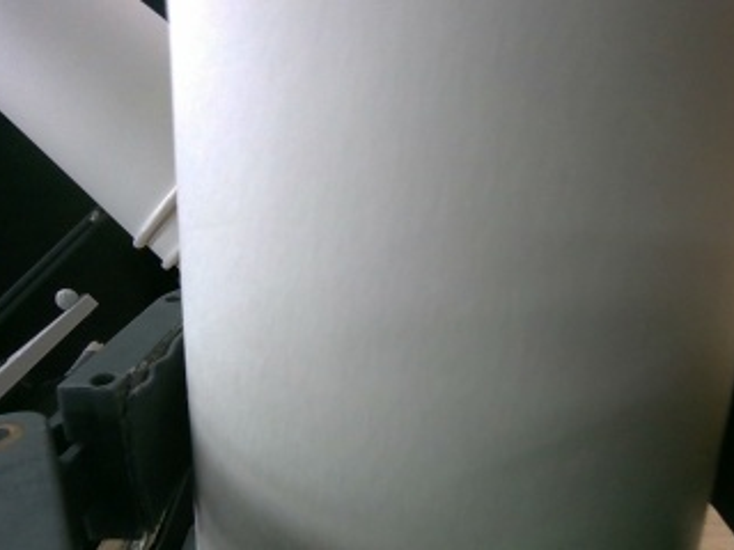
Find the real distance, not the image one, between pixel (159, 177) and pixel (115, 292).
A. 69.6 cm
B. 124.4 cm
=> B. 124.4 cm
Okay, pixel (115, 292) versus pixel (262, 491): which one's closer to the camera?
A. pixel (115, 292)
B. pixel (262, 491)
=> B. pixel (262, 491)
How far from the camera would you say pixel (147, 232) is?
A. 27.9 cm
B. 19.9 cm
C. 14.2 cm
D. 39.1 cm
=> B. 19.9 cm
